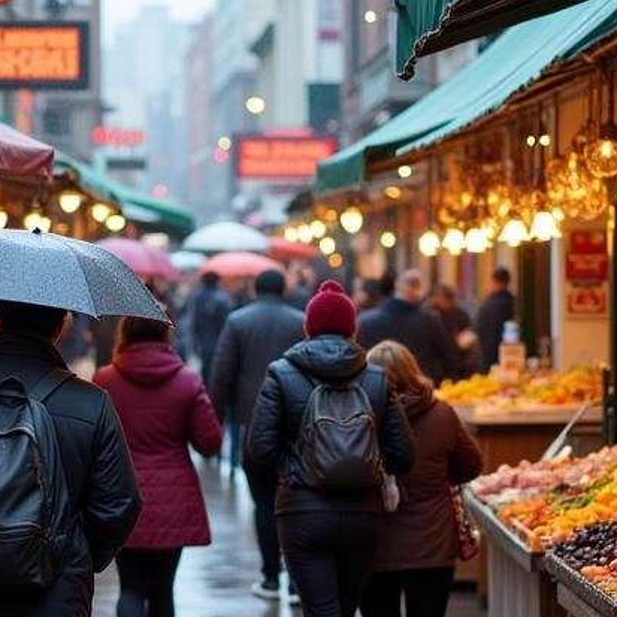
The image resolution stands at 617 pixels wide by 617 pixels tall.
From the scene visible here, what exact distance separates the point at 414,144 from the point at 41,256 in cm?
823

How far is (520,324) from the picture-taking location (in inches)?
843

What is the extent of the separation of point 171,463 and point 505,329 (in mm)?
8900

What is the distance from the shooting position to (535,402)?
47.8 feet

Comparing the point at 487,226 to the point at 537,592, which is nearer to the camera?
the point at 537,592

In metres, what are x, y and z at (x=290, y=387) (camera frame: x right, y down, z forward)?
(-0.08, 0.34, 8.49)

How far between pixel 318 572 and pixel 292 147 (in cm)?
4327

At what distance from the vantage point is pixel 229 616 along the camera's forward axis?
1327 centimetres

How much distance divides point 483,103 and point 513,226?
2345 millimetres

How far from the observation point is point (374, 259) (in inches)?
1466

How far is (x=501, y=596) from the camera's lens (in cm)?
1035

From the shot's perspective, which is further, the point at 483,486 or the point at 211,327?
the point at 211,327

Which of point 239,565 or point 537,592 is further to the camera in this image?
point 239,565

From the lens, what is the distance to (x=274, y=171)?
50973 millimetres

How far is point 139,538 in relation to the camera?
387 inches

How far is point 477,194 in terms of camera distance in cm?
1478

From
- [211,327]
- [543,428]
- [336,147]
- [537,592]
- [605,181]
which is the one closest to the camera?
[537,592]

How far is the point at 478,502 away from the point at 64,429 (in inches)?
227

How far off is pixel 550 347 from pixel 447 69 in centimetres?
892

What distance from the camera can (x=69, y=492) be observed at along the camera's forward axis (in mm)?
5766

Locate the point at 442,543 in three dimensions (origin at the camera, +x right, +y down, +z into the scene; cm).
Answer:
(59, 103, 863)

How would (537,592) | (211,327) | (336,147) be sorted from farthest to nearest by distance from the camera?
(336,147)
(211,327)
(537,592)

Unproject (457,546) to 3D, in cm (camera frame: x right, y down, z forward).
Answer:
(66, 106, 875)
